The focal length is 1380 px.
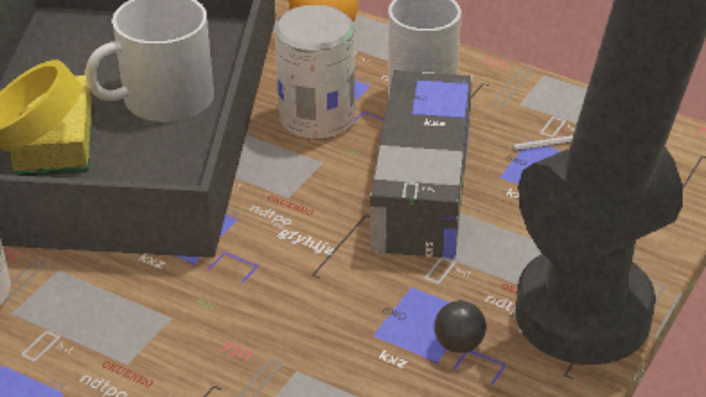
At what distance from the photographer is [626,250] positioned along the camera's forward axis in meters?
1.068

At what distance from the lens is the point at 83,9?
151.4cm

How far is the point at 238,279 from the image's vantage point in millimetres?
1194

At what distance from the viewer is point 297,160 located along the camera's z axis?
131.8 cm

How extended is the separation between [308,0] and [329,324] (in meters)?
0.416

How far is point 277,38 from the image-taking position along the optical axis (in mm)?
1289

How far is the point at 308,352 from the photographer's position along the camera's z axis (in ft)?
3.697

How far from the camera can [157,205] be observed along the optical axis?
46.57 inches

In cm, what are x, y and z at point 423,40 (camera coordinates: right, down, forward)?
(6.6, -14.9, 130.6)

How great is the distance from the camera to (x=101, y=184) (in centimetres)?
117.6

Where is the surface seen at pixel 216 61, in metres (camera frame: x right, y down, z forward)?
(-0.139, -0.140, 1.438)

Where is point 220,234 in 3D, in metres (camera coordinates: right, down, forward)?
(-0.117, 0.032, 1.236)

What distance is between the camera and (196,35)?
132.0cm
